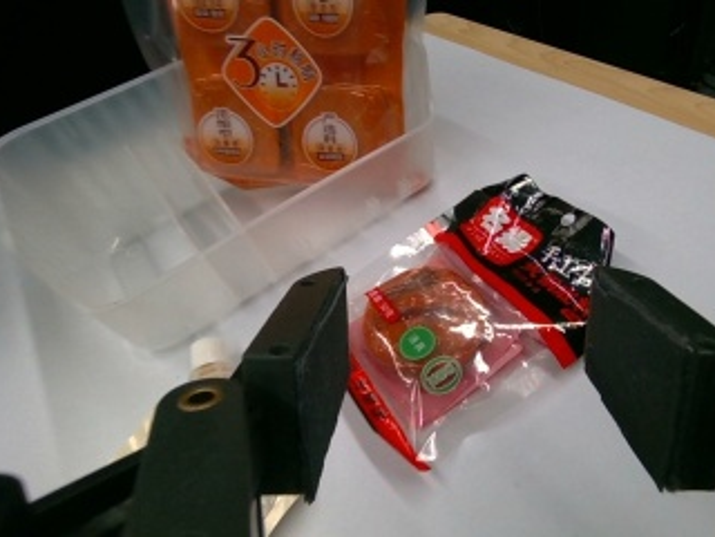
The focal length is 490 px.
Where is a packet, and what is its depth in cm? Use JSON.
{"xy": [468, 303], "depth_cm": 23.4}
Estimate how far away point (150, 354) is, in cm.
27.3
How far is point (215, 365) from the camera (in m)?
0.24
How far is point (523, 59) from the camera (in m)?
0.48
